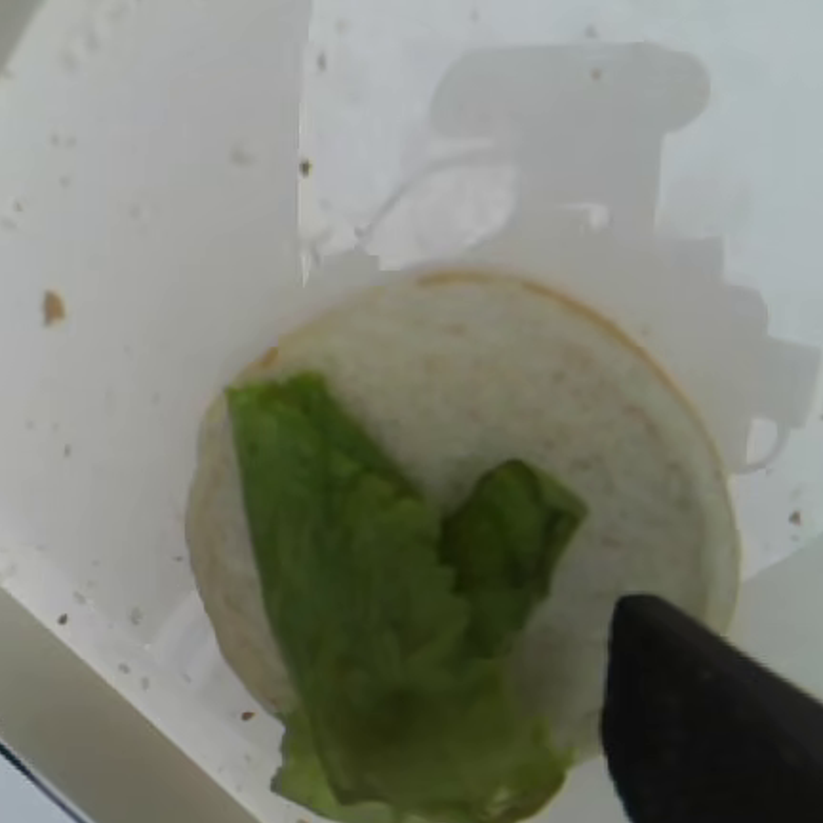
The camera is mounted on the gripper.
Q: hmm, the lettuce... left of my hand or right?
A: right
Q: Is the lettuce still farther away than 0.03 metres along the line the tool tip is pointing? (yes/no)
A: no
Q: Checking alignment with the cream tray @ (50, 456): does the arm go left or right?
A: left
